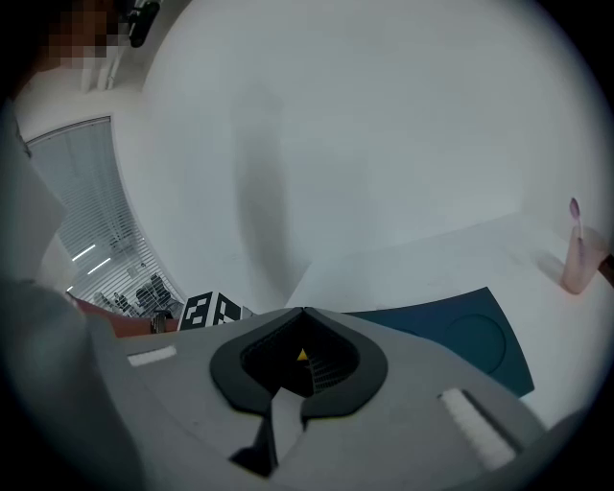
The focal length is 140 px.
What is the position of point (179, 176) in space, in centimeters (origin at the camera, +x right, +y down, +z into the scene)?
(-58.6, -30.4, 50.2)

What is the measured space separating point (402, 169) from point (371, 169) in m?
0.084

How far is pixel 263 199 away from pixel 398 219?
44.4 centimetres

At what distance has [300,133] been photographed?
375 millimetres

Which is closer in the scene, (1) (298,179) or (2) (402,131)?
(2) (402,131)

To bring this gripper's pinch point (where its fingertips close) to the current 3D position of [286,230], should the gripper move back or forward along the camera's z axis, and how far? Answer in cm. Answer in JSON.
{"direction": "forward", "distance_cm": 40.3}

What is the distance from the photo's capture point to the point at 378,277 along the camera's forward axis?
1.182ft

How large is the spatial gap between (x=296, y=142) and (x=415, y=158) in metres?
0.340

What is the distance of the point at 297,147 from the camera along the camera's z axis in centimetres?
39.3

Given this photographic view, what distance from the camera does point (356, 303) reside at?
1.068ft

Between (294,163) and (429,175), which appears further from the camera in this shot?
(294,163)

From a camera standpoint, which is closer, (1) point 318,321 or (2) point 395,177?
(1) point 318,321

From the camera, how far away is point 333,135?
1.157 ft

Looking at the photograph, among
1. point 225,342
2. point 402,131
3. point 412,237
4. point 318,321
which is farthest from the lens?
point 412,237

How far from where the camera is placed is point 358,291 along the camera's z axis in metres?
0.357

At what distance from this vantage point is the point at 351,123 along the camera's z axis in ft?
1.052

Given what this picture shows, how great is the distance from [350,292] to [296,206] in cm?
30.9

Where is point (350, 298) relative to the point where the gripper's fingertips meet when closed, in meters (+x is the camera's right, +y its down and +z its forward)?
(0.116, 0.089, 0.241)

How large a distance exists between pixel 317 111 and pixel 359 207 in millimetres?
313

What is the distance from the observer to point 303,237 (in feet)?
1.652

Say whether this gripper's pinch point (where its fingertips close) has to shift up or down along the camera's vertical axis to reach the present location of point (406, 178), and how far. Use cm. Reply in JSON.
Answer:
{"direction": "up", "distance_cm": 22.9}

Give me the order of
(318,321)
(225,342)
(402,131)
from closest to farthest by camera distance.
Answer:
(225,342) → (318,321) → (402,131)

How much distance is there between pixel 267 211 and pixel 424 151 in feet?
1.684

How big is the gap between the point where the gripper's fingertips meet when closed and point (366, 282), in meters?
0.315

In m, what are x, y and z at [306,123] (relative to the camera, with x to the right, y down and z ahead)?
(-0.004, -0.356, 0.357)

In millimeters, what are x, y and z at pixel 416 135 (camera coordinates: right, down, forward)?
(280, -277, 268)

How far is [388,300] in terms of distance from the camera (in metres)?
0.285
